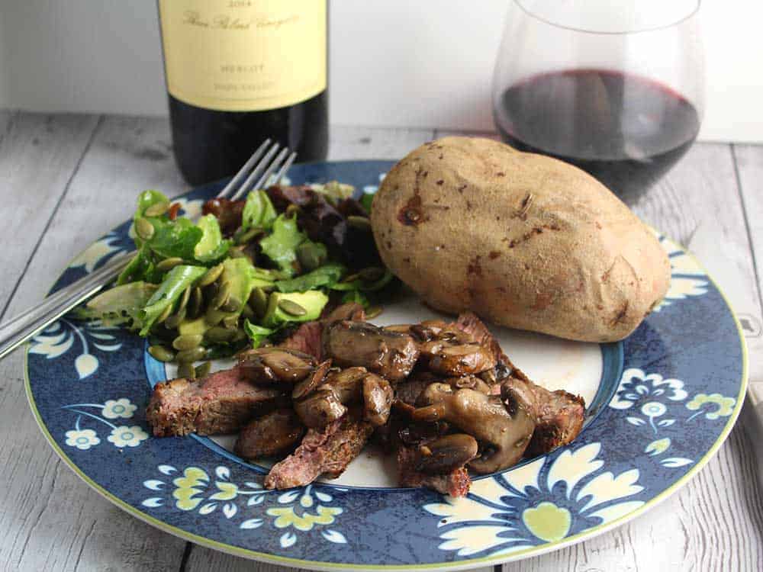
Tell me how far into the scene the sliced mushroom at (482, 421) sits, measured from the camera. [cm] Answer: The depth is 50.1 centimetres.
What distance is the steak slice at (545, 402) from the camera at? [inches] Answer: Estimated at 20.6 inches.
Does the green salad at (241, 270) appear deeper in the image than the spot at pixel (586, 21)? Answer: no
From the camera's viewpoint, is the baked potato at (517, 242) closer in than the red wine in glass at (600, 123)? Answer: yes
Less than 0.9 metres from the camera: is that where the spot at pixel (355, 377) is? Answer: yes
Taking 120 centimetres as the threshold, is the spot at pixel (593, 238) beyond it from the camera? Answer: no
